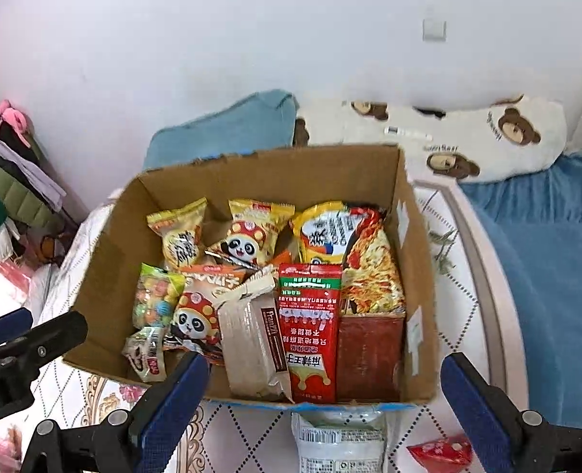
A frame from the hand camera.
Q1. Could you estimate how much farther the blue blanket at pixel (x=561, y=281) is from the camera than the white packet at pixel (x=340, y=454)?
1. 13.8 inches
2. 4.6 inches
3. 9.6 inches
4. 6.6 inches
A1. 1.

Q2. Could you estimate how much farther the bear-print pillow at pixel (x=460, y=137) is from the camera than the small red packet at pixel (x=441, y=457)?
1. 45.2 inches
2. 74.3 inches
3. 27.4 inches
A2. 3.

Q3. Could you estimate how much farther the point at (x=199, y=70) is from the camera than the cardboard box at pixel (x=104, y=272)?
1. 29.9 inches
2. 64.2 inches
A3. 1.

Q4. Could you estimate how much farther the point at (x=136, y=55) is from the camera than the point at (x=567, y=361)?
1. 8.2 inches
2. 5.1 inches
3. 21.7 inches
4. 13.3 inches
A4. 3.

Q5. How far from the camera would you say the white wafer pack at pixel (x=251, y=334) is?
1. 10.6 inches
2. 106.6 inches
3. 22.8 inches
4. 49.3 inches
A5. 1.

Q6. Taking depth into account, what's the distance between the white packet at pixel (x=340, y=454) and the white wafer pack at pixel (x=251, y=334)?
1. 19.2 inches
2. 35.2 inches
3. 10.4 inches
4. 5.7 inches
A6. 4.

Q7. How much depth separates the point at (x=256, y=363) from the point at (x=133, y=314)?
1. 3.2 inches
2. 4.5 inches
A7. 1.

